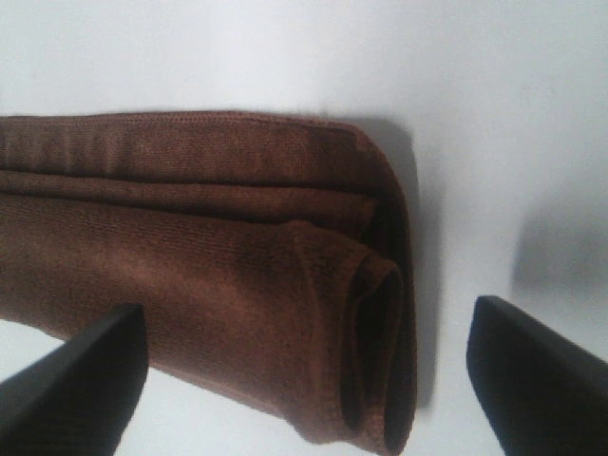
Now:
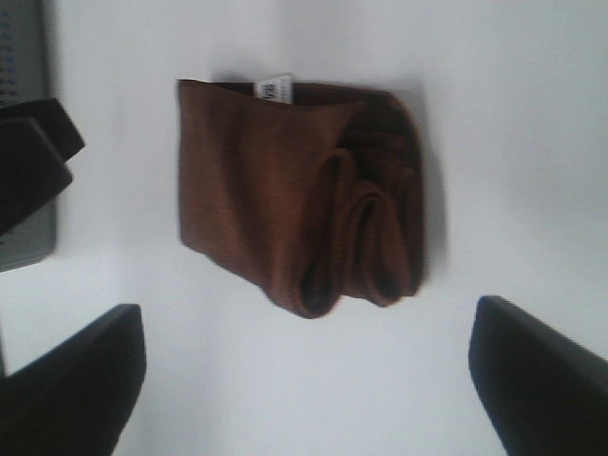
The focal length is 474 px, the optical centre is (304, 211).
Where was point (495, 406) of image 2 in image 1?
on the gripper
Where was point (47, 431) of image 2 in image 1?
on the gripper
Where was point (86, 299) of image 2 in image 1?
out of view
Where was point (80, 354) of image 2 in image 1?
on the gripper
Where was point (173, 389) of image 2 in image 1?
out of view
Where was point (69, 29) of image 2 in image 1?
out of view
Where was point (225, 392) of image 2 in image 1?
out of view
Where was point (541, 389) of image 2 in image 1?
on the gripper
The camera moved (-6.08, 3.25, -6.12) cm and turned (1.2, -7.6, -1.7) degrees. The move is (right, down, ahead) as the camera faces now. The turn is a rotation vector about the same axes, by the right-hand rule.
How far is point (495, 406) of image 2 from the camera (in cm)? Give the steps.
Same point in image 1: it moves with the camera, so can't triangulate
Depth by eye: about 10.9 cm
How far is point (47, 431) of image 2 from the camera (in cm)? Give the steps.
Same point in image 1: it moves with the camera, so can't triangulate
Depth by eye: about 7.8 cm
